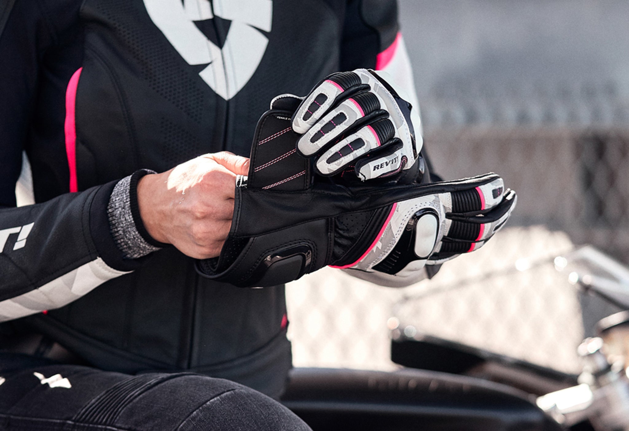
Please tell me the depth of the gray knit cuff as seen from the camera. I'd say 82.6 cm.
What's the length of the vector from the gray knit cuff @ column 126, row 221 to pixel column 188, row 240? My estimate is 5.9 cm.
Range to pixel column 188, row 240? Looks like 81.7 cm.
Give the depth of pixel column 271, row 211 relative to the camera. Roughly 80.6 cm from the viewpoint.
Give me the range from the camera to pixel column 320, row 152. Depth: 79.4 cm.
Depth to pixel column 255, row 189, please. Estimated at 80.1 cm.
